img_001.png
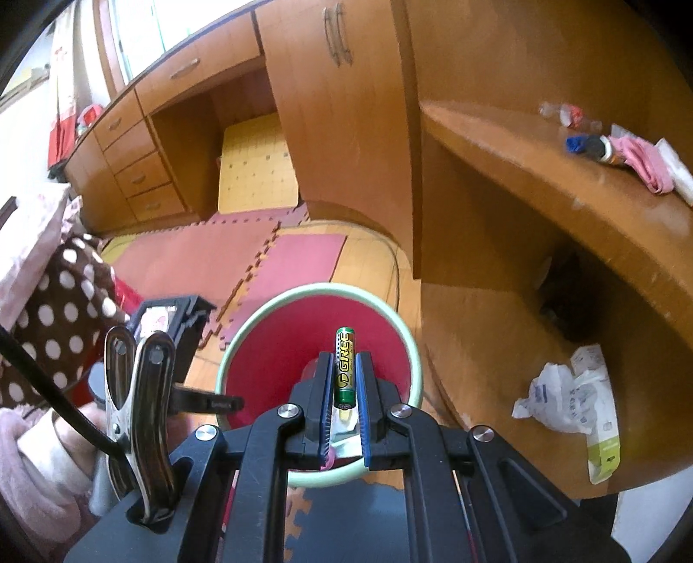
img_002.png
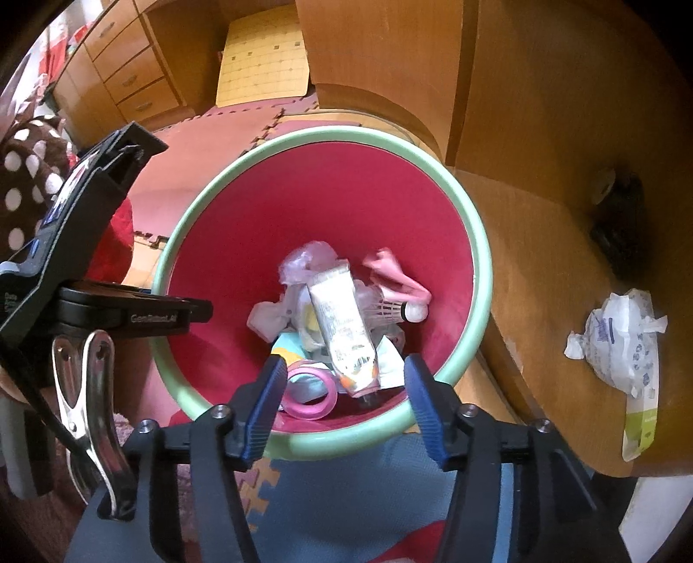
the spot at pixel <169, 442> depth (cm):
6.3
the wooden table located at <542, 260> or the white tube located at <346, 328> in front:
white tube
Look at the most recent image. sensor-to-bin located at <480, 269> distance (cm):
14.6
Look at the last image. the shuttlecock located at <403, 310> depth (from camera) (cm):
24.3
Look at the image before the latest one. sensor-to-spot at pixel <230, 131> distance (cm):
106.1
